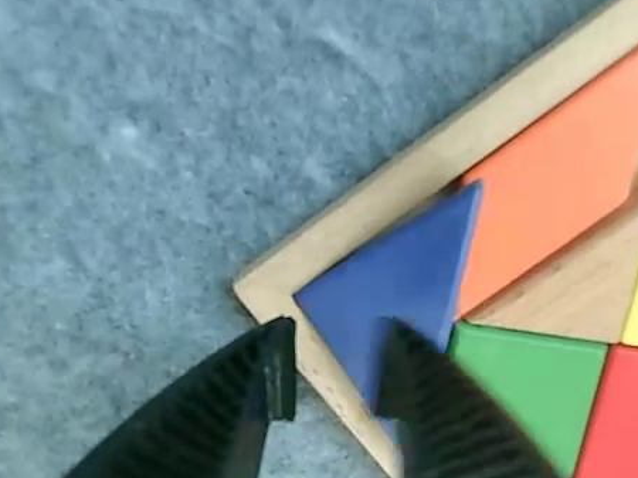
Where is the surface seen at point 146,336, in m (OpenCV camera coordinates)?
(-0.040, 0.023, 0.153)

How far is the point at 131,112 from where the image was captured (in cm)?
13.7

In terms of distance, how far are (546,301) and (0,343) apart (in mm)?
127

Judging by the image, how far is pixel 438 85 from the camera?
13.6 centimetres

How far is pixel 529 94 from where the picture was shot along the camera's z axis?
12.9cm

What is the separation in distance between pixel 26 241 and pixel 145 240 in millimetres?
26

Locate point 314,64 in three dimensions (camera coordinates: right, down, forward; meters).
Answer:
(-0.001, -0.037, 0.134)

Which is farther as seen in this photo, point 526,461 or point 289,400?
point 289,400

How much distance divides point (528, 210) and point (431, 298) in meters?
0.028

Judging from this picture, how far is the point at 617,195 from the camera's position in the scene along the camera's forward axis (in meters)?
0.135

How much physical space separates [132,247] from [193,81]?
4.0cm

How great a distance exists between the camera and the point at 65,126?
0.454 ft

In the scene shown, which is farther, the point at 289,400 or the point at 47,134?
the point at 47,134

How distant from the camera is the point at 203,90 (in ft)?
0.446

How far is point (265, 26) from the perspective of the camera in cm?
13.2

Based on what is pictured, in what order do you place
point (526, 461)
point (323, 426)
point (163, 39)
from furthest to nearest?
point (323, 426), point (163, 39), point (526, 461)

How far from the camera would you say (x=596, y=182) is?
13.4 centimetres
